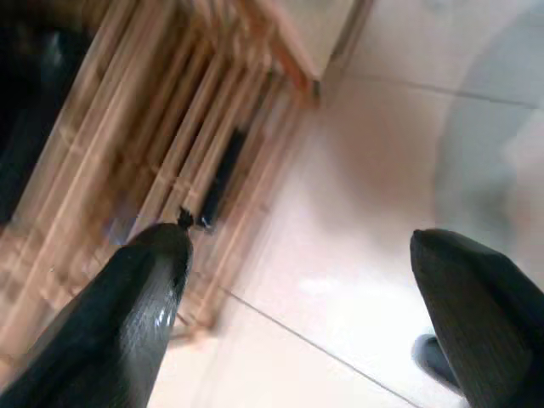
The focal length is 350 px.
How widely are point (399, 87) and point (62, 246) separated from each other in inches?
28.37

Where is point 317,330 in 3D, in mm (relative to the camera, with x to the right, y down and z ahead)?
(84, 252, 691)

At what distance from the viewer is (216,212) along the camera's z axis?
0.648 m

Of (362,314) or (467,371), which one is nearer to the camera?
(467,371)

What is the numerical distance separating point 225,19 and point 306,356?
62.6cm

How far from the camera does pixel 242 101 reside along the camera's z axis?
1.987ft

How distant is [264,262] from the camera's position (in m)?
0.766

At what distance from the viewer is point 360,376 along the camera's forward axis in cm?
64.4

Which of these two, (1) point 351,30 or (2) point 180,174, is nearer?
(2) point 180,174

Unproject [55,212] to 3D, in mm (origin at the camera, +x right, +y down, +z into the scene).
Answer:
(-252, 10, 397)

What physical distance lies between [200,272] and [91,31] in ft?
1.699

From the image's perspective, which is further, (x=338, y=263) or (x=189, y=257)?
(x=338, y=263)

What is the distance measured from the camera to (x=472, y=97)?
2.358 feet

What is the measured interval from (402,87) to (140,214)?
61.8 centimetres

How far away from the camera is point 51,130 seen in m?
0.395

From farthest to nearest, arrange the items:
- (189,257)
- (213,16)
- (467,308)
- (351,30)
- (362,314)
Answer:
(351,30) → (362,314) → (213,16) → (189,257) → (467,308)

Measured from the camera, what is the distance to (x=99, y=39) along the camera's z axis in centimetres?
40.3

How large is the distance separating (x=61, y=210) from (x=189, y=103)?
266mm

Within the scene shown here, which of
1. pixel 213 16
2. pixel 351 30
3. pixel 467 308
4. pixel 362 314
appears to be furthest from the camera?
pixel 351 30

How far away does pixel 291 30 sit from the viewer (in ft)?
1.926

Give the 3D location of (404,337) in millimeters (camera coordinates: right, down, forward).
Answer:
(232, 241, 621)

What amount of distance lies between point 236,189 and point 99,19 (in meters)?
0.416

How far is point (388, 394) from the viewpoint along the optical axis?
614mm
